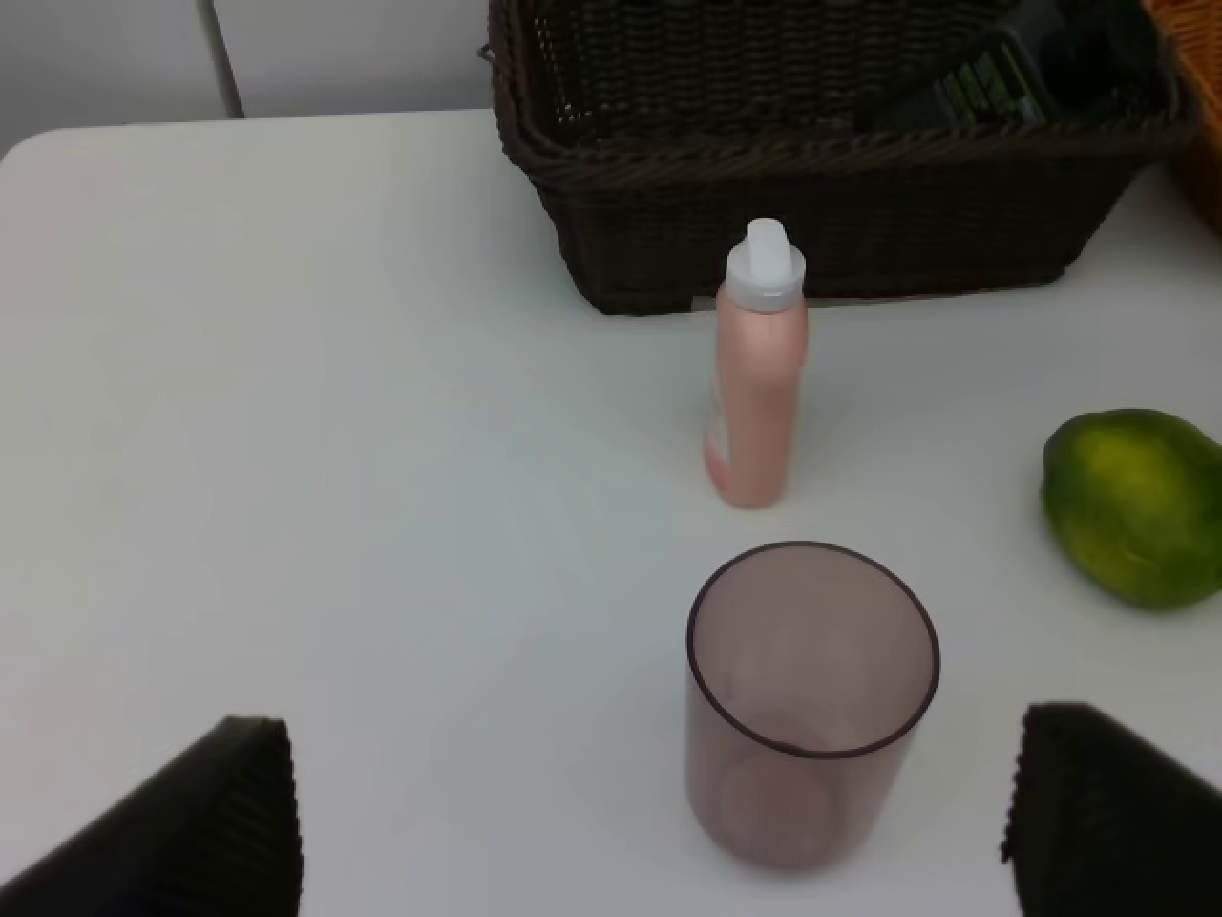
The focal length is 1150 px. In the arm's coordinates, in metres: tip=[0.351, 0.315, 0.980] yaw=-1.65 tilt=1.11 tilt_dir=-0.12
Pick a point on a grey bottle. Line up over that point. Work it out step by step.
Grey bottle: at (1014, 67)
Spot straight below the gripper: below the image
Error right in the image: about 0.173 m
Error up in the image: about 0.377 m
Image right, in the arm's axes = (cos(yaw), sin(yaw)) = (cos(-1.65), sin(-1.65)) = (-0.079, -0.997)
Image up, in the arm's axes = (-sin(yaw), cos(yaw)) = (0.997, -0.079)
Move = error right * image right + error up * image up = 0.173 * (-0.079, -0.997) + 0.377 * (0.997, -0.079) = (0.362, -0.202) m
New position = tip + move = (0.351, 0.315) + (0.362, -0.202) = (0.713, 0.113) m
Length of the move = sqrt(0.362^2 + (-0.202)^2) = 0.415 m
Lined up already (within 0.02 m)? 0.415 >= 0.02, so no
